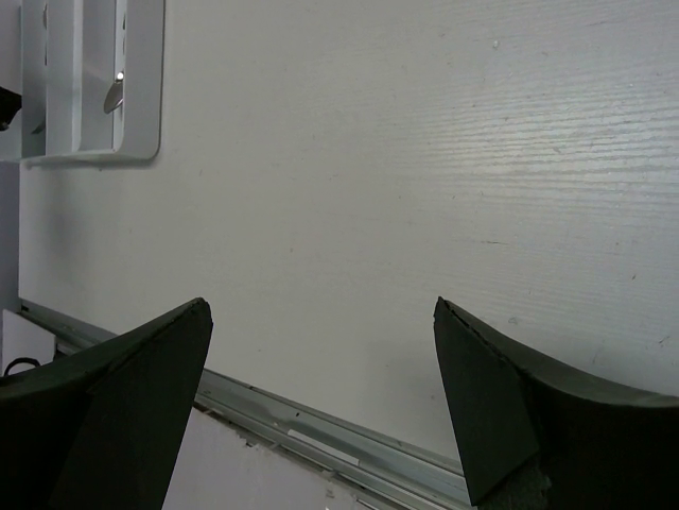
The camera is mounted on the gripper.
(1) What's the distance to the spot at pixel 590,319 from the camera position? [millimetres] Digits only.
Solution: 245
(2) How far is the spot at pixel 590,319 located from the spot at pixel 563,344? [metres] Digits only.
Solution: 0.022
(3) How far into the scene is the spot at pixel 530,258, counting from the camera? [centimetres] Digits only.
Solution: 26.2
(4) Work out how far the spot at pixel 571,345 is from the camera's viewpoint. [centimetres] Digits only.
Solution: 25.1
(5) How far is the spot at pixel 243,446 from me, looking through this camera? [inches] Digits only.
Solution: 15.8
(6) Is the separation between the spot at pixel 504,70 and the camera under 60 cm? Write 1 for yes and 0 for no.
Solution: 1
